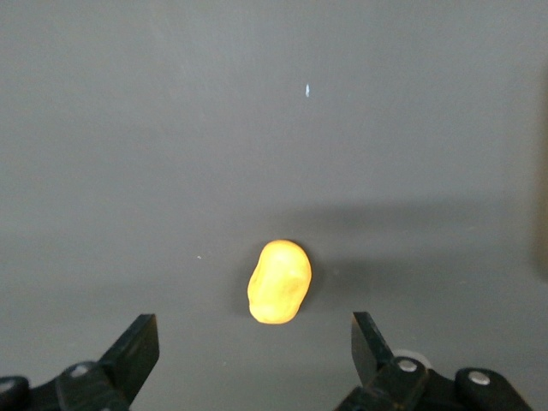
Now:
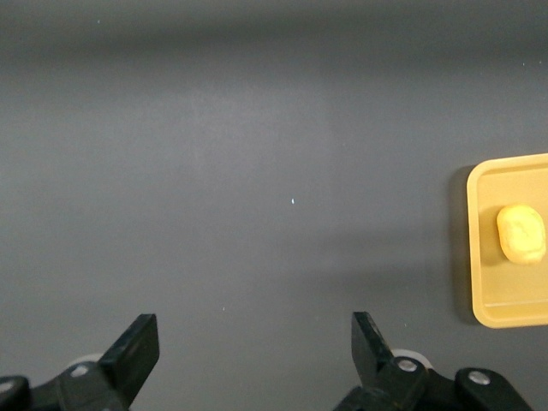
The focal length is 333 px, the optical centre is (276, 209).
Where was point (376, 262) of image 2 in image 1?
[428, 186]
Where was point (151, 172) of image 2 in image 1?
[80, 34]
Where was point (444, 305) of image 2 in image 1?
[521, 251]
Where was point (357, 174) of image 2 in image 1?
[411, 44]
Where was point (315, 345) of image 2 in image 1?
[331, 306]
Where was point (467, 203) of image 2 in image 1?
out of view
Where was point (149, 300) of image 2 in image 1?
[87, 239]
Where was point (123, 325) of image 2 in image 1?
[51, 277]
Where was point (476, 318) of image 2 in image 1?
out of view
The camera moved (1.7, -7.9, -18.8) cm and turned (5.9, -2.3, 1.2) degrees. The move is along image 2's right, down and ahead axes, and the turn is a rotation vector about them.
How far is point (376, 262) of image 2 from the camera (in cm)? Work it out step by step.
Match in image 1: (428, 186)
Lens distortion: small
Corrected for the turn = (428, 186) rotated by (-5.9, 2.3, -1.2) degrees = (444, 217)
Disparity in x = 444 - 376 = 68 px
Pixels from centre = 444 - 276 = 168 px
Depth = (focal length * move right - pixels from centre * move ahead) / disparity = (333 * 1.7 - 168 * (-18.8)) / 68 = (566.1 - (-3158.4)) / 68 = 3724.5 / 68 = 54.8 cm
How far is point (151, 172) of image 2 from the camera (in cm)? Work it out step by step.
Match in image 1: (80, 34)
Lens distortion: small
Corrected for the turn = (80, 34) rotated by (-5.9, 2.3, -1.2) degrees = (103, 83)
Disparity in y = 83 - 172 = -89 px
Pixels from centre = 83 - 209 = -126 px
Depth = (focal length * move down - pixels from centre * move ahead) / disparity = (333 * (-7.9) - (-126) * (-18.8)) / (-89) = (-2630.7 - 2368.8) / (-89) = -4999.5 / (-89) = 56.2 cm
